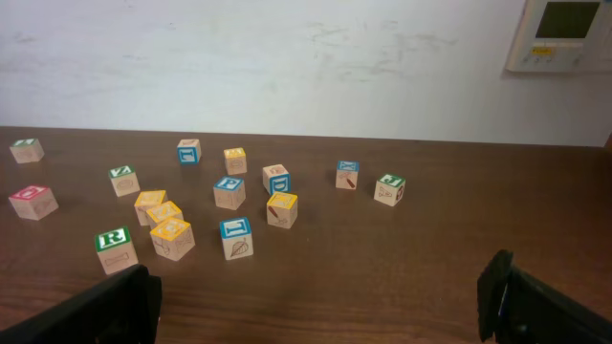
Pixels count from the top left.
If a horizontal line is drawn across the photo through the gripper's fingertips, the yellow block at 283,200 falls above it.
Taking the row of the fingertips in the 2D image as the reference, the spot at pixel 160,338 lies below it.
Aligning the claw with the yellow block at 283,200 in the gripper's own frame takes 1.0 inches to the left and 4.6 inches down.
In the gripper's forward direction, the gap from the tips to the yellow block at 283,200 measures 10.0 inches.
